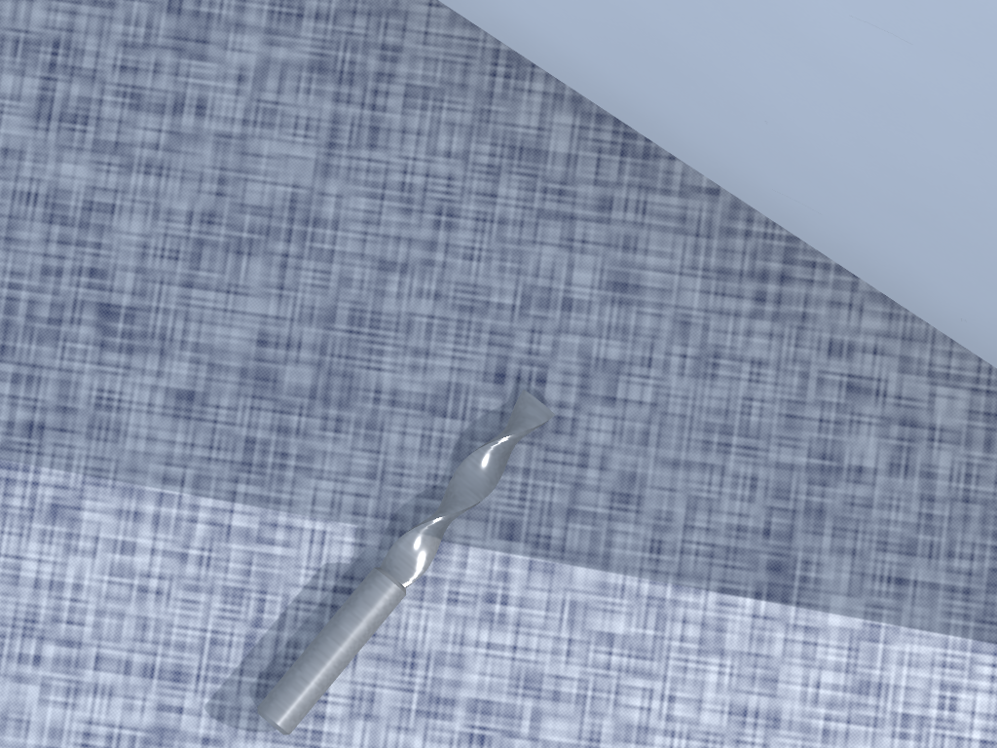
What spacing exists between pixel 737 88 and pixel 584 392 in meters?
0.096

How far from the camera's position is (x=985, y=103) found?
1.643ft

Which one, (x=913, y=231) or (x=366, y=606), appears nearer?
(x=913, y=231)

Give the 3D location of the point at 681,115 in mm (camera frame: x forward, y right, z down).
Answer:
(628, 38, -54)

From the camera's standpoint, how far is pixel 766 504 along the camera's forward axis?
65.1cm

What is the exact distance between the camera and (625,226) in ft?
2.165

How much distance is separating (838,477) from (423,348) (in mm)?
94

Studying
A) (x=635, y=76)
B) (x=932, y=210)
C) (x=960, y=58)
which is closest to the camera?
(x=960, y=58)

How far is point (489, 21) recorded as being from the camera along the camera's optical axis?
2.156 feet

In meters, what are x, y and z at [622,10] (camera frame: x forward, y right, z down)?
(0.584, 0.024, -0.071)

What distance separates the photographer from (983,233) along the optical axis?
569 mm

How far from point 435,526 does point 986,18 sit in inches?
8.52

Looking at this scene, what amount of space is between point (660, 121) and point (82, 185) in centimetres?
12.8

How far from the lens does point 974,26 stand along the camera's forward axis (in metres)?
0.471

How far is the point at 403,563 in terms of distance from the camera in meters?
0.642

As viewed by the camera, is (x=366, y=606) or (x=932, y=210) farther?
(x=366, y=606)

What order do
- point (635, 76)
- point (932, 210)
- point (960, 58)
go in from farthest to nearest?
point (635, 76) > point (932, 210) > point (960, 58)

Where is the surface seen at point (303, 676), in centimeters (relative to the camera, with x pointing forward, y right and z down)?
(63.5, -4.1, 6.4)

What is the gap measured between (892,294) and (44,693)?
0.202 meters

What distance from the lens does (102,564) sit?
64.8cm

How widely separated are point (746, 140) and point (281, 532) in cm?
13.2

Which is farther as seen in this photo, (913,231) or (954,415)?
(954,415)

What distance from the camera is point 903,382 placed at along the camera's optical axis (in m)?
0.655
